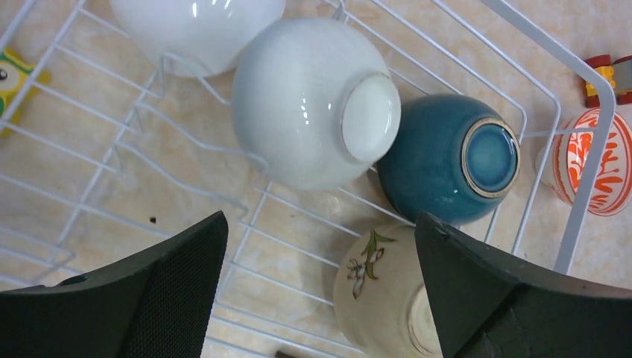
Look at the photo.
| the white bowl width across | 0.10 metres. |
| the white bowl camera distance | 0.17 metres. |
